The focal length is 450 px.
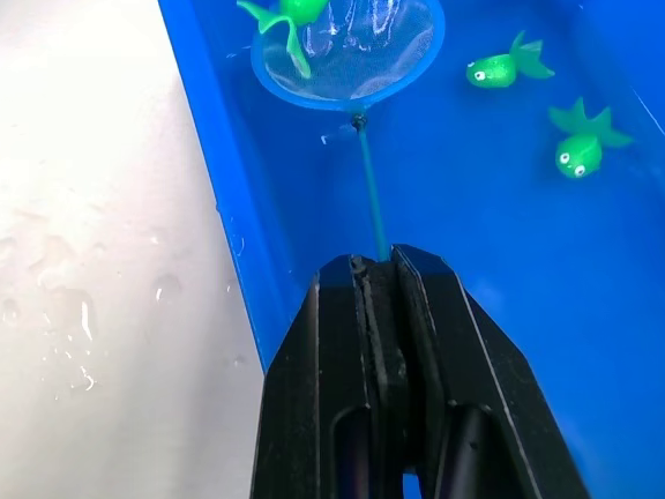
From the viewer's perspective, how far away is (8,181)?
8.85 inches

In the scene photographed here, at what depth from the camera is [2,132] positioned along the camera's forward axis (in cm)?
23.7

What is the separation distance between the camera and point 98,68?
0.817 ft

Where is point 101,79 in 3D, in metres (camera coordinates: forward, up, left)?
(0.246, 0.093, 0.126)

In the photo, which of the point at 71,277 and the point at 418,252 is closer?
the point at 418,252

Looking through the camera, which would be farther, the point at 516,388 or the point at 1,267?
the point at 1,267

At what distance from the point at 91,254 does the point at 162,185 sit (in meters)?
0.045

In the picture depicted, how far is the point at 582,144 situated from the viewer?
182 millimetres

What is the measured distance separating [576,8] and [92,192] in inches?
9.72

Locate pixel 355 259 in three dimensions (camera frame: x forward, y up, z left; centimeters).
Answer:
(8.4, -0.2, -0.4)

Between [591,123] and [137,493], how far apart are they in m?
0.236

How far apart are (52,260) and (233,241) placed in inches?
5.53

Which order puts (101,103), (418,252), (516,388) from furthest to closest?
(101,103) → (418,252) → (516,388)

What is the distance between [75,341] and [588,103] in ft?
0.808

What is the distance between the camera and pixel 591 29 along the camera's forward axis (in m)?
0.205

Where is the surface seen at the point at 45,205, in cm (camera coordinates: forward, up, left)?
(21.8, 2.1, 13.8)

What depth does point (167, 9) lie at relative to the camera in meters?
0.144

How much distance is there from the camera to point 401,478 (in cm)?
6.4

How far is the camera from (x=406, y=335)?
0.225 ft

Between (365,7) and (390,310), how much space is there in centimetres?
14.1

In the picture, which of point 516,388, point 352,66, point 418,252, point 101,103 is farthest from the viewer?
point 101,103

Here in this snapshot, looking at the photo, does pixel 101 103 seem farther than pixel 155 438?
Yes

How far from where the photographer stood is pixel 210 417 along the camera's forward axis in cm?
17.5
